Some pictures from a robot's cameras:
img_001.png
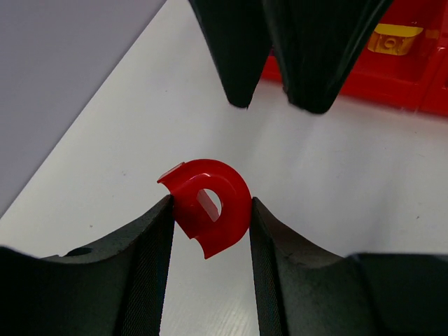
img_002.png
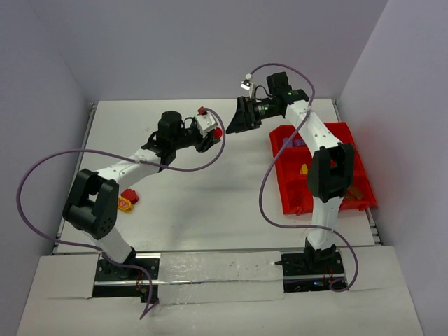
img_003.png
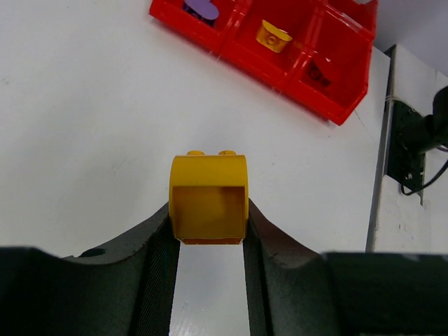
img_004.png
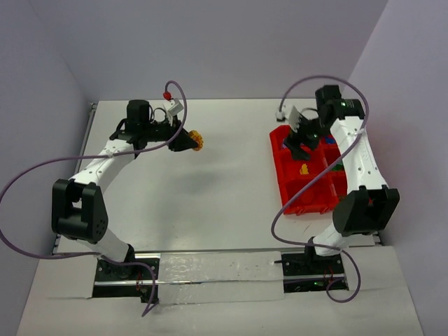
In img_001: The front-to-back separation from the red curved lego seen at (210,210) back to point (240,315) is 14.3 cm.
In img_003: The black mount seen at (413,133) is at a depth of 50.6 cm.
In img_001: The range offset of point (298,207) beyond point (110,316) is 25.1 cm.
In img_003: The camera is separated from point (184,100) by 40.6 cm.
